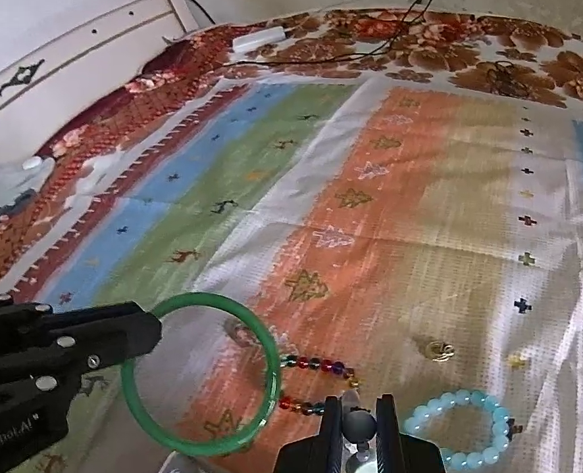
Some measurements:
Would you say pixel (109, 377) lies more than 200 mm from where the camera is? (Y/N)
Y
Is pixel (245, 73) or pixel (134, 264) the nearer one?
Pixel (134, 264)
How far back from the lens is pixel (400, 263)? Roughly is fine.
About 355 mm
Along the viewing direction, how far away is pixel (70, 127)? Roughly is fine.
About 830 mm
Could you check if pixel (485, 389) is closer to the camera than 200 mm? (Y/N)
N
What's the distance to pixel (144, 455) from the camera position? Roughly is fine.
About 252 mm
